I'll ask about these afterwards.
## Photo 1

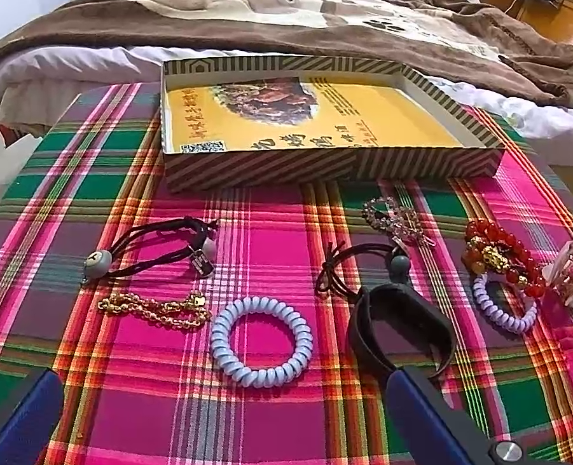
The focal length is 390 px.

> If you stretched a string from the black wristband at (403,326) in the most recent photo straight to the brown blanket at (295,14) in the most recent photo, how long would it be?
Close to 108.3 cm.
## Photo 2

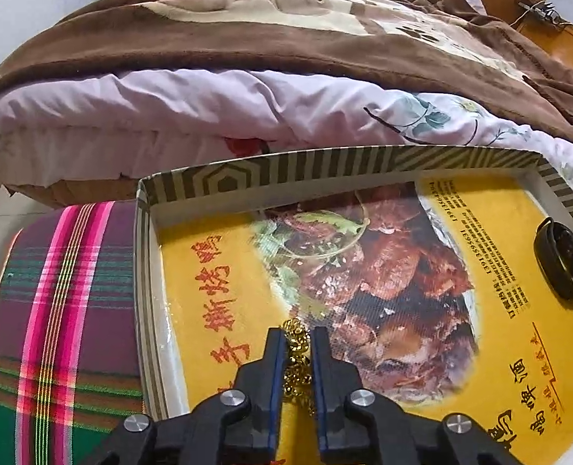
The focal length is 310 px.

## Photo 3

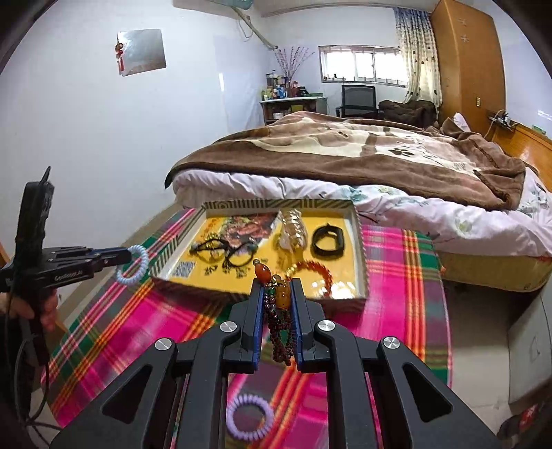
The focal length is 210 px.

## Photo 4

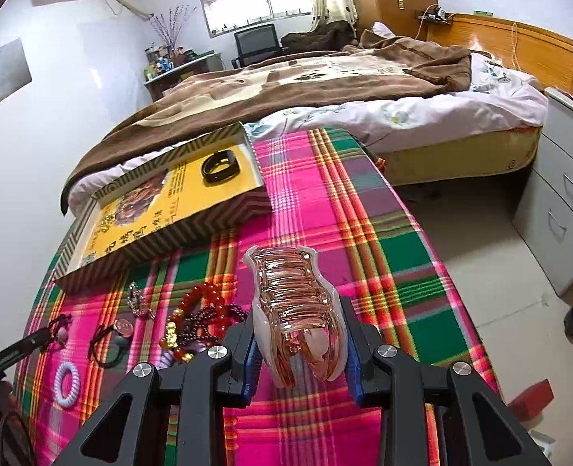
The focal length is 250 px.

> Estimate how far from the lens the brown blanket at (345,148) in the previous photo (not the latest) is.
I'd say 92.0 cm.
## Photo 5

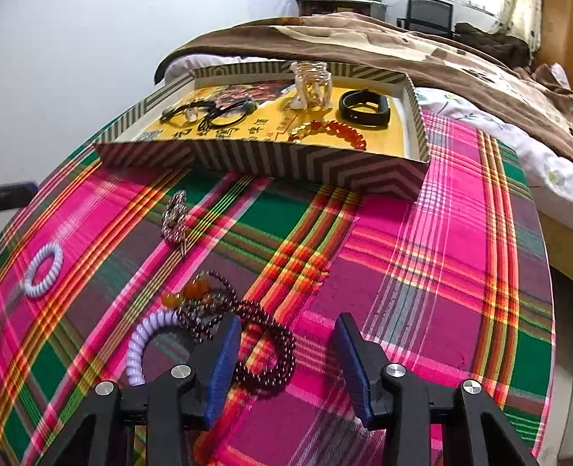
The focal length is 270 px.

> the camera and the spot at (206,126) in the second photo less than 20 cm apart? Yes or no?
no
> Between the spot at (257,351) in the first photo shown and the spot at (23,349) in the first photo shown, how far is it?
Straight line: 13.2 cm.
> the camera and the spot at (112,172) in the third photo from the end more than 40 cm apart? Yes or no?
yes
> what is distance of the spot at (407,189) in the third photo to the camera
Approximately 58.3 cm.
